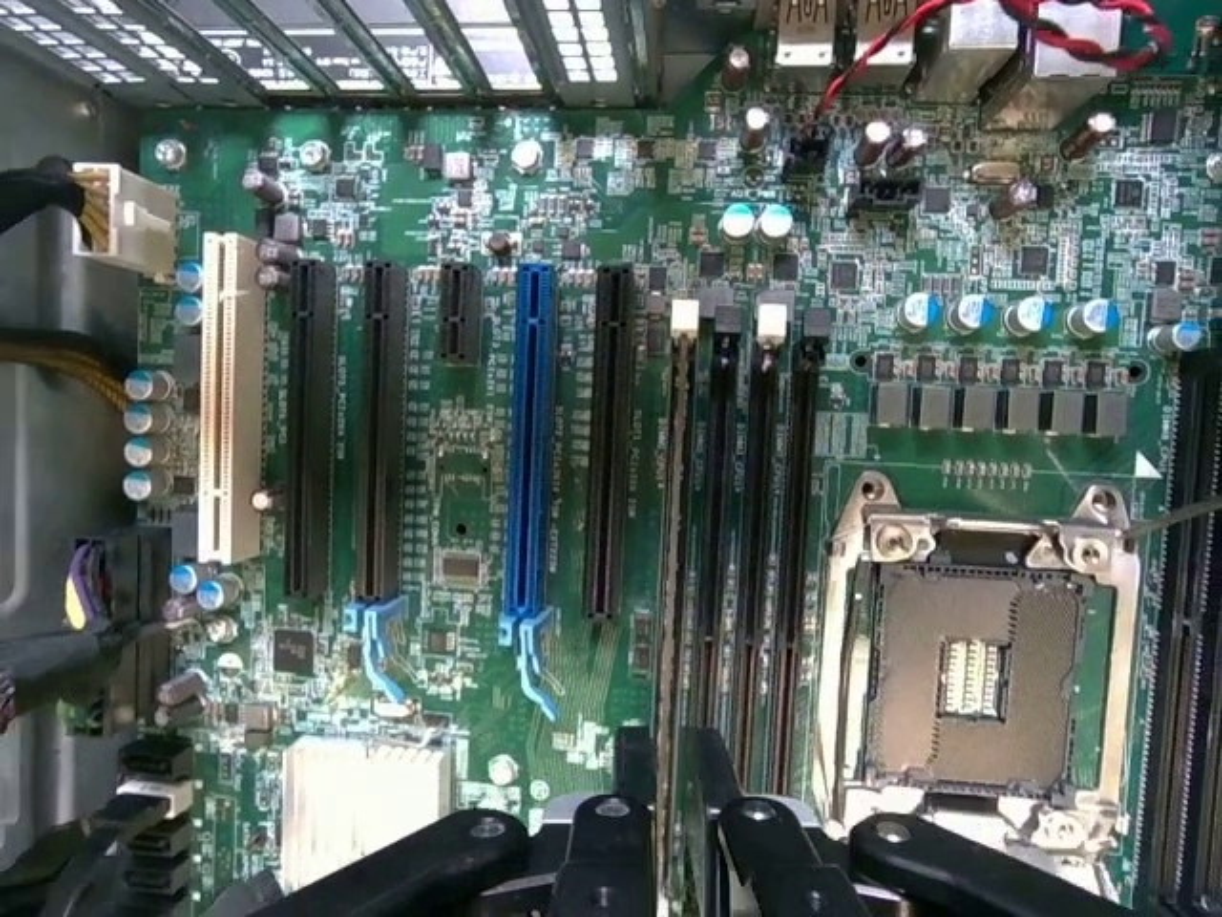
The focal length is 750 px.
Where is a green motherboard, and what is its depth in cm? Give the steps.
Location: (753, 430)
Endpoints: (268, 488), (1168, 486)
Span in pixels = √((1168 - 268)² + (488 - 486)²) = 900 px
Physical span ≈ 23.3 cm
Depth = focal length · physical span / span in pixels = 750 · 23.3 / 900 = 19.4 cm
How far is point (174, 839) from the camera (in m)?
0.211
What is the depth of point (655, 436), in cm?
19.8
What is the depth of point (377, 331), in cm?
19.4
